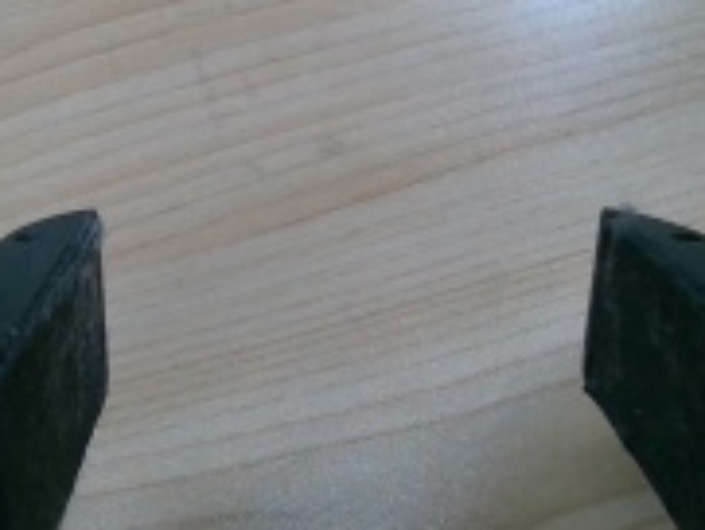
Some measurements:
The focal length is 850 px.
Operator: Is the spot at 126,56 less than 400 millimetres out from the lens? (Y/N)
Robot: Y
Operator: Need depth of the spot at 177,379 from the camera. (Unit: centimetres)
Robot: ~14.2 centimetres
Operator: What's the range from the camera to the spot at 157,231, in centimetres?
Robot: ~16.1 centimetres
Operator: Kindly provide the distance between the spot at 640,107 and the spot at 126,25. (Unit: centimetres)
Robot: ~11.8 centimetres
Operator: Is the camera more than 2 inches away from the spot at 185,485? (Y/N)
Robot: Y
